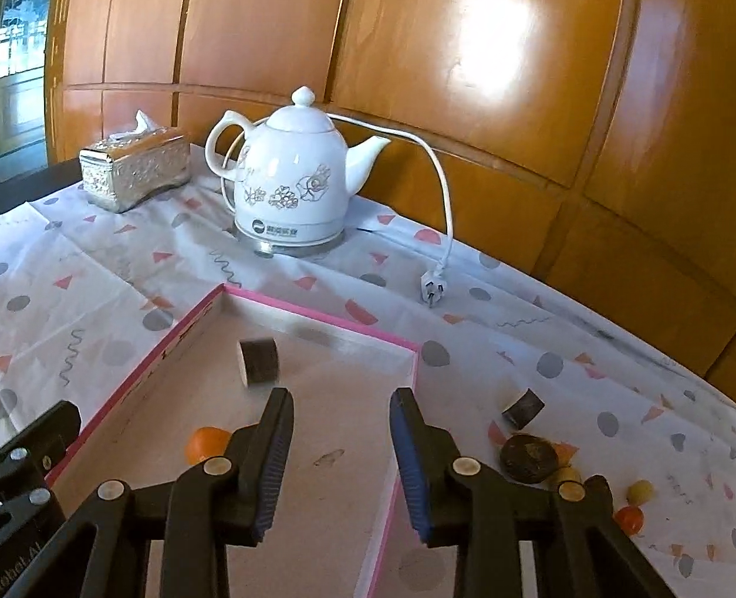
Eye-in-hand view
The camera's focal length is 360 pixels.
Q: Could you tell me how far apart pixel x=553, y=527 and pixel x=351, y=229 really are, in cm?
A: 48.1 cm.
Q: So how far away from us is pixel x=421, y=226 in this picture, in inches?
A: 19.2 in.
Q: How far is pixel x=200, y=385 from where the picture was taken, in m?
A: 0.246 m.
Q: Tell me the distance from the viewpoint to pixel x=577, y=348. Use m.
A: 0.407 m.
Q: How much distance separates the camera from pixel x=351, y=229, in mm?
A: 512 mm.
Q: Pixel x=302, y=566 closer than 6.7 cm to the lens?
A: No.
